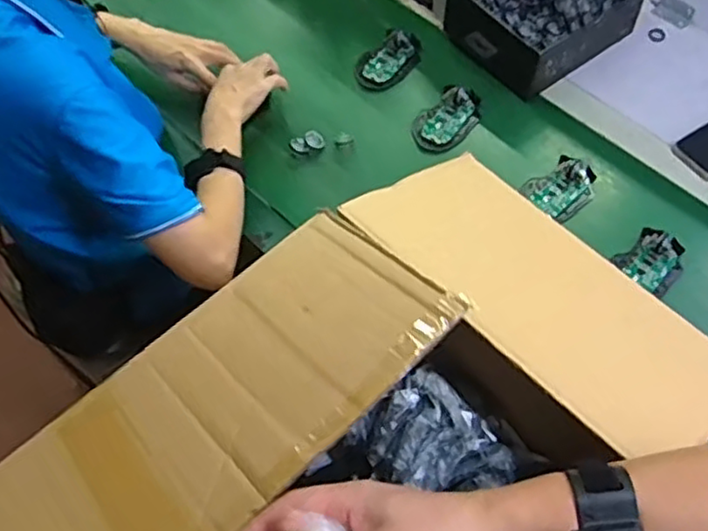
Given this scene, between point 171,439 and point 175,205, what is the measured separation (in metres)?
0.34

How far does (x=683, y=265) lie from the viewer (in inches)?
30.89

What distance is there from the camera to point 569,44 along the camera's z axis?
3.052 ft

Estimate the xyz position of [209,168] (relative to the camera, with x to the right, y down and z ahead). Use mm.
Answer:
(-165, -112, 814)

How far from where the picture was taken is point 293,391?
1.512 feet

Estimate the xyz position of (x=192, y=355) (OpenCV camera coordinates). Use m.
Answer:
(-0.118, 0.068, 0.511)

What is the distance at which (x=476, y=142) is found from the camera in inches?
37.18

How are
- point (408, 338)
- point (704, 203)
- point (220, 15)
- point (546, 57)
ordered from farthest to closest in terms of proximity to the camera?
point (220, 15) → point (546, 57) → point (704, 203) → point (408, 338)

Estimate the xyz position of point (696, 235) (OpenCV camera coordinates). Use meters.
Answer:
(0.426, -0.038, 0.798)

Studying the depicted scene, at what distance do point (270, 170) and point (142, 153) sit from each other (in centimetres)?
21.5

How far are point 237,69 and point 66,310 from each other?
0.45m

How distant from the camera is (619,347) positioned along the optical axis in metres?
0.53

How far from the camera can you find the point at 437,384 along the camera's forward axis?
57.3 cm

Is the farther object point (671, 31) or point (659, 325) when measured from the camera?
point (671, 31)

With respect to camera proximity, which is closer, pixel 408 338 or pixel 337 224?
pixel 408 338

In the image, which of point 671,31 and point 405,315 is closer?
point 405,315

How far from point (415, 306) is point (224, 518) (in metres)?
0.18

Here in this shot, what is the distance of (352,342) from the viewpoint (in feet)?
1.54

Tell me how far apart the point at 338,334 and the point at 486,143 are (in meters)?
0.55

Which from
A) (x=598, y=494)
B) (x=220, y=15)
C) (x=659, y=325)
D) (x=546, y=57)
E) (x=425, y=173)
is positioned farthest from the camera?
(x=220, y=15)

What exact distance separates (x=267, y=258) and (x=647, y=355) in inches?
12.56

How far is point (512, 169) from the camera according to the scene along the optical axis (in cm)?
92.0

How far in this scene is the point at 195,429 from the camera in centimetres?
47.1
